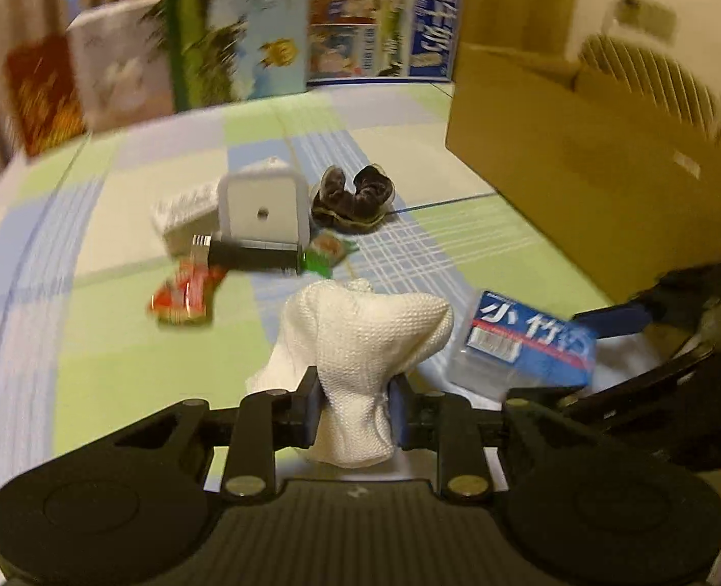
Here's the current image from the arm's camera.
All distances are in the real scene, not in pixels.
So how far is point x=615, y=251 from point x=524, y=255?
About 7.9 cm, straight-line.
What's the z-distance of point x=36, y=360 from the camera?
The camera is 19.0 cm from point x=36, y=360.
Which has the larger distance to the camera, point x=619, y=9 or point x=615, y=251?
Point x=619, y=9 is deeper.
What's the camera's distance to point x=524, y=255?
Somewhere near 29.7 cm.
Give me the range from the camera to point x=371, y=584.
It's about 4.0 cm away.
